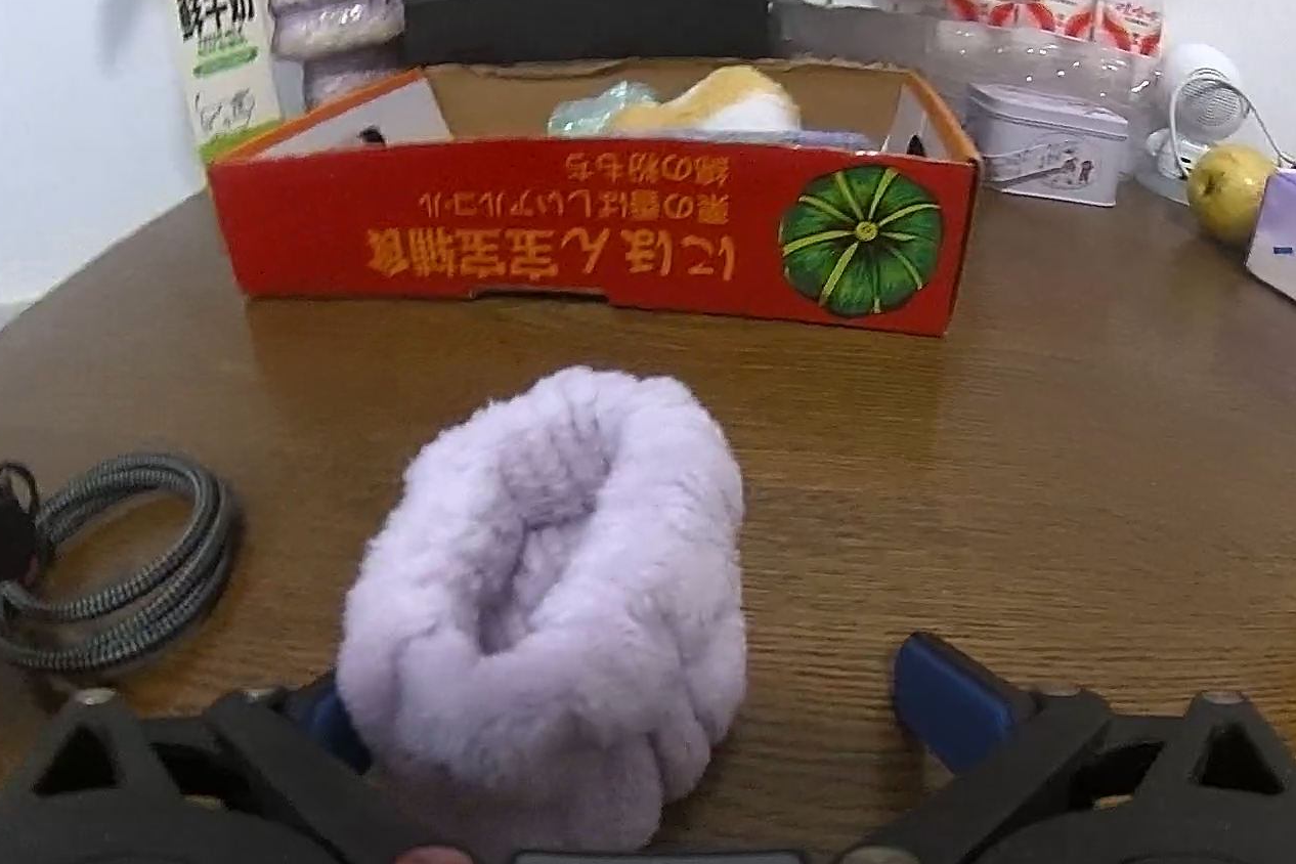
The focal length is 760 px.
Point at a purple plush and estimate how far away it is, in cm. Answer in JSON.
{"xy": [542, 665], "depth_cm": 9.3}
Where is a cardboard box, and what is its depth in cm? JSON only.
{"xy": [428, 180], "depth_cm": 27.4}
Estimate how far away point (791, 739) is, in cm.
14.8
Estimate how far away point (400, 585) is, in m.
0.112
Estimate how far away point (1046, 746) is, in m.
0.073
